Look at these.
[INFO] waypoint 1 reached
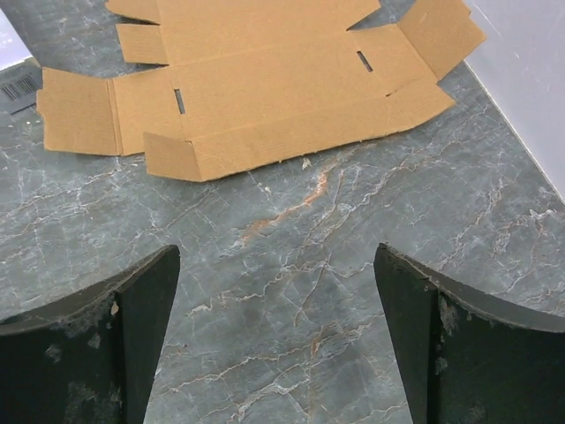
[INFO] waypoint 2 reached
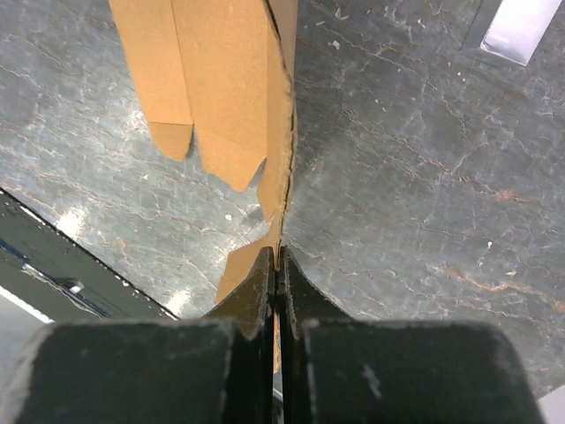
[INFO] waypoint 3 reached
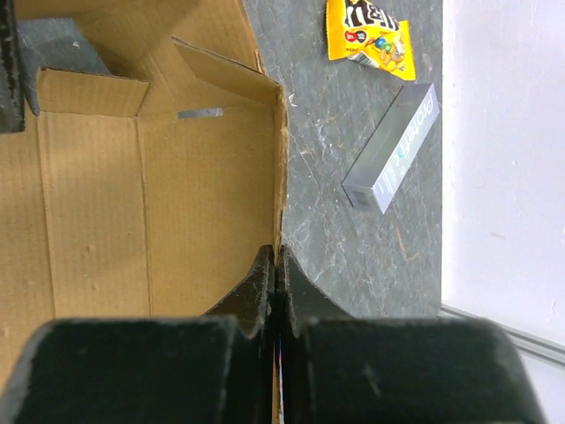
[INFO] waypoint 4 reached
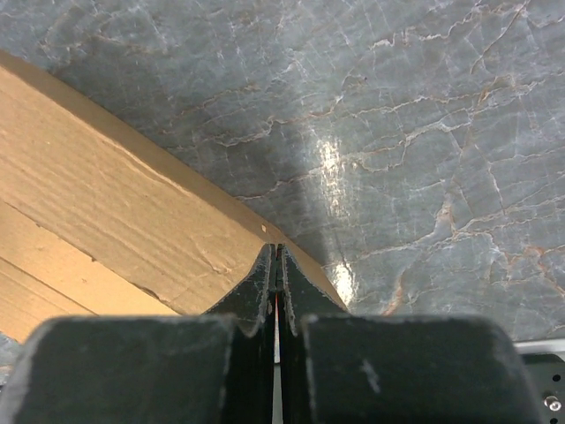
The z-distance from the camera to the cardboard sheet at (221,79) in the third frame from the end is 11.1 inches.
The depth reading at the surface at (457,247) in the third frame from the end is 14.9 inches.
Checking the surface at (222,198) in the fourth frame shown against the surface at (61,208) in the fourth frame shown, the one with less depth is the surface at (61,208) in the fourth frame shown.
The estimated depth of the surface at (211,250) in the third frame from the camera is 7.5 inches.
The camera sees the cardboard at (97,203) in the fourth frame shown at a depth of 6.0 inches.
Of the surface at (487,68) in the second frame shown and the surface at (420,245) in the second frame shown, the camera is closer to the surface at (487,68) in the second frame shown.
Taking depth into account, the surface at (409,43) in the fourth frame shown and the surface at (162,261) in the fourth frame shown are 7.8 inches apart.
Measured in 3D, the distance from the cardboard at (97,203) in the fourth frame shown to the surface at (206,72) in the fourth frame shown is 4.7 inches.
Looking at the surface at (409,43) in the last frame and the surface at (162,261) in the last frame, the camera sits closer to the surface at (162,261) in the last frame.
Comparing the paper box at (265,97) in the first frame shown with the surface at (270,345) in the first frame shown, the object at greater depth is the paper box at (265,97) in the first frame shown.
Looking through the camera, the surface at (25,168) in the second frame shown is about 14.7 inches away.
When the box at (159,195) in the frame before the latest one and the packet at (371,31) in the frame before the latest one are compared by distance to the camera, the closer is the box.
